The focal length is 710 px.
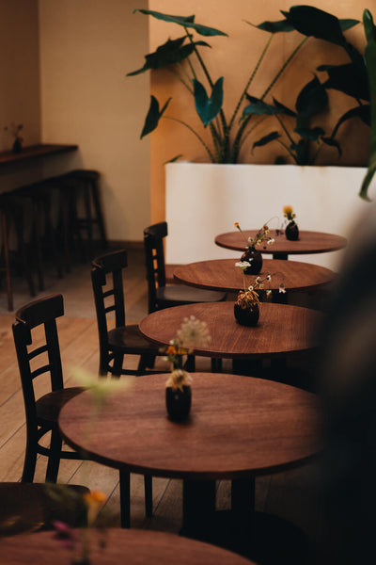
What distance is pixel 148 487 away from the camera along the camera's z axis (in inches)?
109

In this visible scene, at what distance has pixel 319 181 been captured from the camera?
5.30 m

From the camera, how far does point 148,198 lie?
8.20m

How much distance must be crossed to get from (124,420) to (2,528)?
0.39 metres

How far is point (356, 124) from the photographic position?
210 inches

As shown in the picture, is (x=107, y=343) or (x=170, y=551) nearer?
(x=170, y=551)

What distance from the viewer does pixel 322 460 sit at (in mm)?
469

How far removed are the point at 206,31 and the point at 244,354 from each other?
11.0 feet

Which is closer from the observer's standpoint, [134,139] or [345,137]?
[345,137]

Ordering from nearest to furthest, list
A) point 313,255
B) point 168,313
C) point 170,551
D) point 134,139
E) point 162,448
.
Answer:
1. point 170,551
2. point 162,448
3. point 168,313
4. point 313,255
5. point 134,139

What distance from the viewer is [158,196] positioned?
5.84m

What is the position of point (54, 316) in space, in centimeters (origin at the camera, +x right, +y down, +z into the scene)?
(-50, 13, 263)

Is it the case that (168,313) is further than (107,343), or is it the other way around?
(107,343)

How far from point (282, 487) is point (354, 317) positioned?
2.81 meters

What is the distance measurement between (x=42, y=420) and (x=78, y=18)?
6.47m

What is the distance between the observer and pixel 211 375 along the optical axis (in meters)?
2.20

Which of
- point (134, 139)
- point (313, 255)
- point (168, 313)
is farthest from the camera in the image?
point (134, 139)

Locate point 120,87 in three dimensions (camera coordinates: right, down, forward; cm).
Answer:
(-76, -221, 799)

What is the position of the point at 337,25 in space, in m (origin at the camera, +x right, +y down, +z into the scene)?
(1.01, -1.72, 4.73)

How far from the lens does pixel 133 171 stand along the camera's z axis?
8.16m

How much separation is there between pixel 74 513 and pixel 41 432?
25.2 inches

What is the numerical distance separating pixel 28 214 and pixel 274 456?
641 centimetres

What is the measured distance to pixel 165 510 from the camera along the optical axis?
2.83 meters
